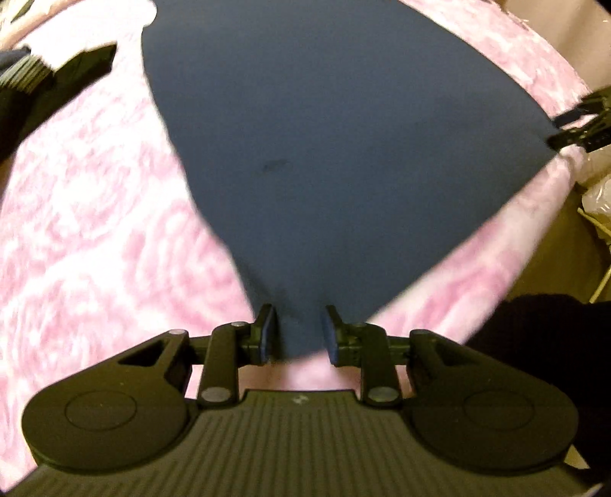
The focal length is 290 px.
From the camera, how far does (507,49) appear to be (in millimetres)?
345

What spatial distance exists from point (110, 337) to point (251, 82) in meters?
0.257

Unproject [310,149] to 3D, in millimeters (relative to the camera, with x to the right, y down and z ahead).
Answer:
(6, -78, 215)

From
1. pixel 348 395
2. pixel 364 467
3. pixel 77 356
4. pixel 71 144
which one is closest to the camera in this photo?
pixel 364 467

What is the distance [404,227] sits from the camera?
197mm

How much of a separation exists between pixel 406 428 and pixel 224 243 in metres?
0.171

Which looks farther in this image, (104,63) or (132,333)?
(104,63)

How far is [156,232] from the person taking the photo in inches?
7.81

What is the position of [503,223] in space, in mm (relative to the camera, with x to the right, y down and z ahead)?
(180, -23, 208)

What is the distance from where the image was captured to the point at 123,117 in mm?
234

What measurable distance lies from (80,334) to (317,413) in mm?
222

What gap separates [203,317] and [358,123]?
196mm

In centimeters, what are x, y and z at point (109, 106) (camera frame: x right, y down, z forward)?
(-22.2, -16.3, 23.9)

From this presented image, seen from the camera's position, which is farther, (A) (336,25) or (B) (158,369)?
(A) (336,25)

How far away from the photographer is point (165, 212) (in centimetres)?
20.3

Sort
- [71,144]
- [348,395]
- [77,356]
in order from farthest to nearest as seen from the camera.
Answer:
[71,144], [77,356], [348,395]

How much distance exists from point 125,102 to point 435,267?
13.70 inches

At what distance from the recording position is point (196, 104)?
23.2 centimetres

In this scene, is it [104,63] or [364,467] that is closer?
[364,467]

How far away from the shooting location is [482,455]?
0.035 m

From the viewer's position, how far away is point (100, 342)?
0.565 ft

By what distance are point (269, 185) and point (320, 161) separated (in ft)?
0.142

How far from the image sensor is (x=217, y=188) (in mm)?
208
